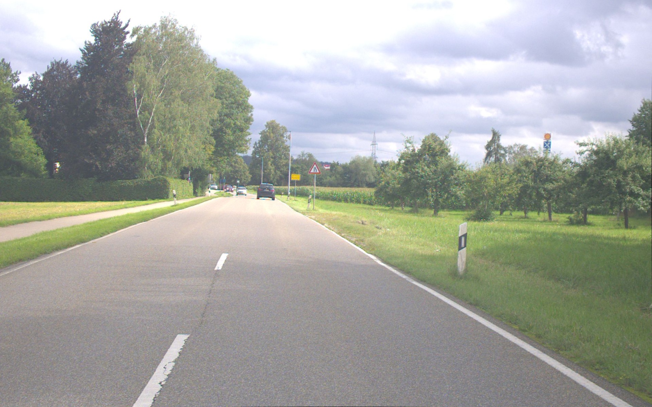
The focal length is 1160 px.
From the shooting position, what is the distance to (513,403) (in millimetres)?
8112

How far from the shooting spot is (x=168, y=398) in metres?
8.10

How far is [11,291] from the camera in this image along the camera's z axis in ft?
50.4

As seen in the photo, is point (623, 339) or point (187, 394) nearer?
point (187, 394)

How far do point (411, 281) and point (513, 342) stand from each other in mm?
7178

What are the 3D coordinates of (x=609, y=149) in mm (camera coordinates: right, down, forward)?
(18570, -3261, 75790)

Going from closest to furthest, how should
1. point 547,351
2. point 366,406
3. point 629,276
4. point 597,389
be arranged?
1. point 366,406
2. point 597,389
3. point 547,351
4. point 629,276

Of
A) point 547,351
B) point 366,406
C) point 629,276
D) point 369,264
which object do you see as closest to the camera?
point 366,406

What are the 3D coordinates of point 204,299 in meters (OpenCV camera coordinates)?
(-1.50, 1.25, 14.66)

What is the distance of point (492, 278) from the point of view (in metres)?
19.3

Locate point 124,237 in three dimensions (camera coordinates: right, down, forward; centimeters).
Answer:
(-470, 89, 2740)

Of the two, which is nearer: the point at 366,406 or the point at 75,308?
the point at 366,406

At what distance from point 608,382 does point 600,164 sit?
68.5 m

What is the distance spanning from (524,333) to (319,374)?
3.52 metres

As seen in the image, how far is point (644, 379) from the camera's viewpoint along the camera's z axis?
8.86 meters

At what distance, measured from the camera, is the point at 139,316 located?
42.4 ft

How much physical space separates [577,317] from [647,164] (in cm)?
6493

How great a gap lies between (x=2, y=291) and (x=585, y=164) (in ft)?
213

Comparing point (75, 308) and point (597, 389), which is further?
point (75, 308)

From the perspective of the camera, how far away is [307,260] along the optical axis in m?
22.0

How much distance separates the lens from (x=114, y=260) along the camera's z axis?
20.4m

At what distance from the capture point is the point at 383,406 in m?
7.90

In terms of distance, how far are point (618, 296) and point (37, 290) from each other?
8362mm
